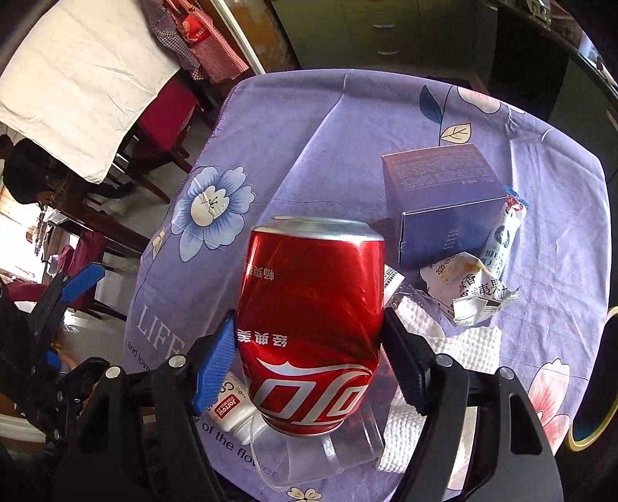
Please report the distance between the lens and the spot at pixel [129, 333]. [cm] about 27.7 cm
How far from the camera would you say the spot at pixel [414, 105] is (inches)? about 9.6 in
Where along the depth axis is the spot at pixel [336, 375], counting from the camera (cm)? about 9.8 cm
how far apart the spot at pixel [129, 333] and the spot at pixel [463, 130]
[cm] about 54.3 cm
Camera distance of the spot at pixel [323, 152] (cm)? about 26.3 cm
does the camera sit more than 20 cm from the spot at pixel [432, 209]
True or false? false
